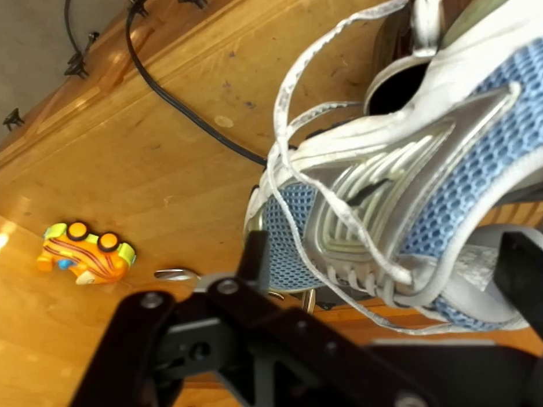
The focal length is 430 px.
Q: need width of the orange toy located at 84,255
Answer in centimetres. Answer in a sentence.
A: For the orange toy located at 84,255, the width is 7.6 cm.
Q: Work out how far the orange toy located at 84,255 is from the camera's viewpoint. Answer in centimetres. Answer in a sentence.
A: The distance from the camera to the orange toy located at 84,255 comes out to 59.5 cm.
